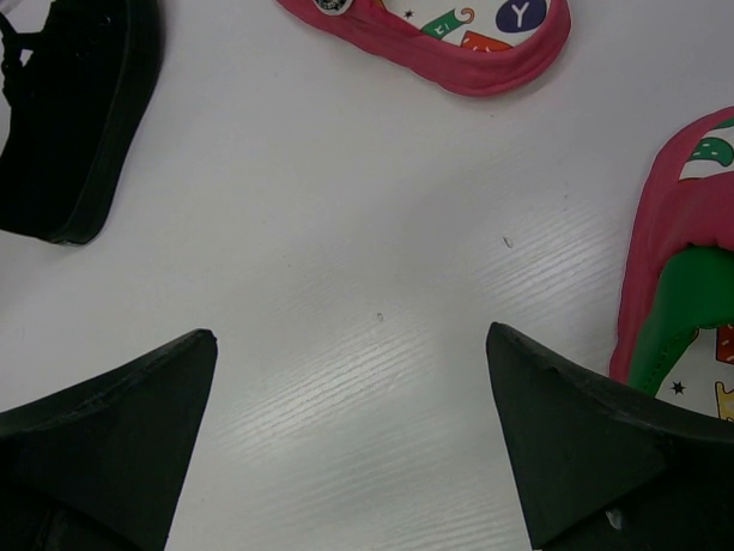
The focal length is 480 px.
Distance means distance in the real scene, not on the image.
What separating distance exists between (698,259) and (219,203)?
301 mm

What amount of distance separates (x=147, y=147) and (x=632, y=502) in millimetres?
414

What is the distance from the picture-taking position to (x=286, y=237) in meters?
0.33

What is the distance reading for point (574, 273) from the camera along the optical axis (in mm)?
268

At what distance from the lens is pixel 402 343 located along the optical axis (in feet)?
0.97

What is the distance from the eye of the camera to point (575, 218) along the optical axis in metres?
0.27

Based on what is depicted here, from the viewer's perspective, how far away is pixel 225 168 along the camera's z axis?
36.0 cm

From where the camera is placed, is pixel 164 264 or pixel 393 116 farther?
pixel 164 264

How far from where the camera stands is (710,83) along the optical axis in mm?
257

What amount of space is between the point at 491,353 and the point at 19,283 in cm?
44.6

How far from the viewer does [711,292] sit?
0.17m

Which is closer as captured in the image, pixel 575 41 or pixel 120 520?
pixel 120 520

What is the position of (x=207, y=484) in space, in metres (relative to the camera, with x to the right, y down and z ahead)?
(-0.111, 0.146, 0.327)

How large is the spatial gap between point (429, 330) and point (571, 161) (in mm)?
130

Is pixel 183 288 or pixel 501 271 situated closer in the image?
pixel 501 271

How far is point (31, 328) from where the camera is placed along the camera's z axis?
0.41m

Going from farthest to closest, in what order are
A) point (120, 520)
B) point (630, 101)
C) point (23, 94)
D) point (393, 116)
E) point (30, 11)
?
point (30, 11), point (23, 94), point (393, 116), point (630, 101), point (120, 520)

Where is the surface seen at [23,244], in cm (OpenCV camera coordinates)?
(-31.3, -2.8, 42.5)

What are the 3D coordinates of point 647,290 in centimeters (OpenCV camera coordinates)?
(13.7, 0.7, 22.9)

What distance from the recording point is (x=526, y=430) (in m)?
0.11

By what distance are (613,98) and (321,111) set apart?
0.617ft

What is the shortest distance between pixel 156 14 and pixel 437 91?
9.94 inches

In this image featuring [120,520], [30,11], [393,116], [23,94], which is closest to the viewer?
[120,520]
